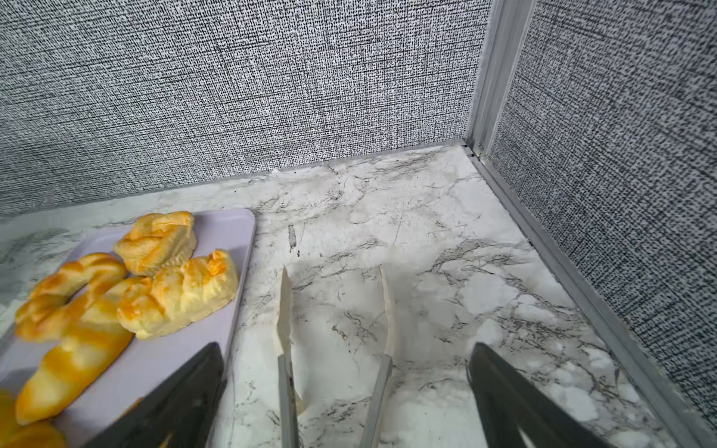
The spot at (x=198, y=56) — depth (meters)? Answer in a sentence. The z-distance from the camera to the spot at (x=198, y=56) is 0.367 m.
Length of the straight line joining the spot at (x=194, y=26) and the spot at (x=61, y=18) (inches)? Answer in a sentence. The direct distance between the spot at (x=194, y=26) and the spot at (x=61, y=18) works out to 6.5 in.
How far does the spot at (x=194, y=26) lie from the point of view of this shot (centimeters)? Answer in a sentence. In camera coordinates, the spot at (x=194, y=26) has a depth of 34.4 cm.
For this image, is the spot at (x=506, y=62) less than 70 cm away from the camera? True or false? true
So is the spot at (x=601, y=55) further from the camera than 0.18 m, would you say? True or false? true
